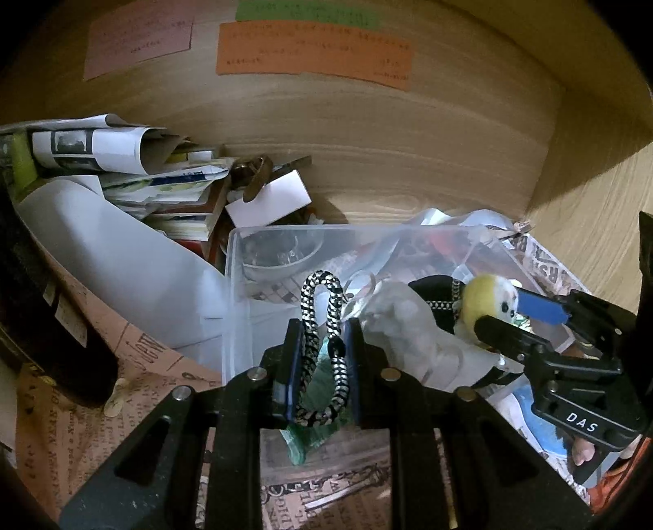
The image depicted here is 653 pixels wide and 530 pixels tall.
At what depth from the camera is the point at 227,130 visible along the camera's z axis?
22.3 cm

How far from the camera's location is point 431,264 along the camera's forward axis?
0.28 meters

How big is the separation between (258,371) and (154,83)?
285mm

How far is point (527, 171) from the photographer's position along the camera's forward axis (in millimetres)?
312

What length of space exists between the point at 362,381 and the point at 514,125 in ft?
1.34

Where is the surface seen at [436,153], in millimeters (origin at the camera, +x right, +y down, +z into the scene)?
(143, -143, 281)

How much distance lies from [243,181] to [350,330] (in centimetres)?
17.7

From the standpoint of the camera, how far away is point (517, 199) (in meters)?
0.35

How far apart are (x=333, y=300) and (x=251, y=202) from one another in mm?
134

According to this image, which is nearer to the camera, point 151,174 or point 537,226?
point 151,174

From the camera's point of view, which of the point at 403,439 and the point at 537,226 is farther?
the point at 537,226

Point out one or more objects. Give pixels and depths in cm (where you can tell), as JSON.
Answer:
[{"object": "newspaper-covered bench", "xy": [123, 359], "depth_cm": 14.7}, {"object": "clear plastic bin", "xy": [253, 261]}, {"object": "black-and-white braided cord", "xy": [325, 326]}, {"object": "felt doll", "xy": [490, 298], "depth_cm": 13.5}]

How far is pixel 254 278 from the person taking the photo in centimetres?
21.5

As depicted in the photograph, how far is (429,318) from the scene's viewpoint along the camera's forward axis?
127mm

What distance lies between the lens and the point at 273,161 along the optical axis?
25.8 cm

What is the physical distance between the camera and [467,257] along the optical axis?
262 millimetres

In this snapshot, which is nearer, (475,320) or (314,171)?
(475,320)

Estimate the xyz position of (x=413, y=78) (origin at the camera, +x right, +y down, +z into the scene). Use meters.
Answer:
(0.099, -0.209, 0.212)
